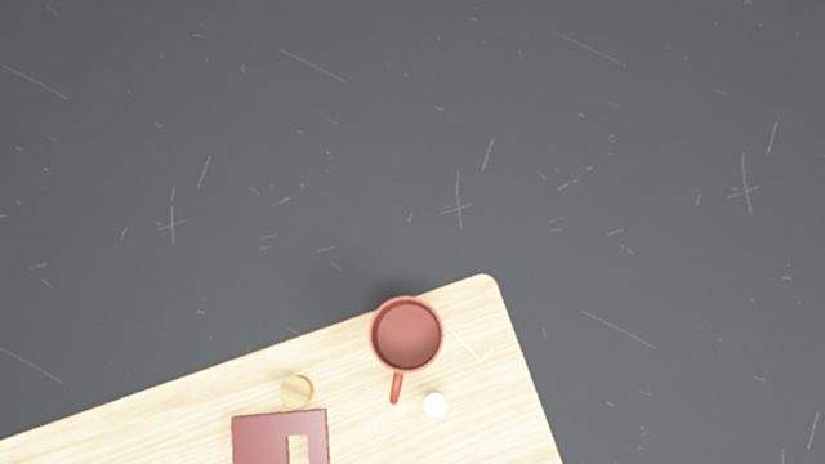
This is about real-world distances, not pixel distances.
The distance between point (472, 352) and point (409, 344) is 7.4 centimetres.
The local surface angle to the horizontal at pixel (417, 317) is 0°.
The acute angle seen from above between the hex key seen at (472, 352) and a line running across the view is 46°.
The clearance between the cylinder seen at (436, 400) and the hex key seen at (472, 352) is 5.5 centimetres.
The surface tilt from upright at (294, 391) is 90°.
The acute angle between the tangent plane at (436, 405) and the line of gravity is 90°.
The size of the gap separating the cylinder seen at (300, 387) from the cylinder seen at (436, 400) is 12.7 centimetres.
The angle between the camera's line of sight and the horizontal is 81°.
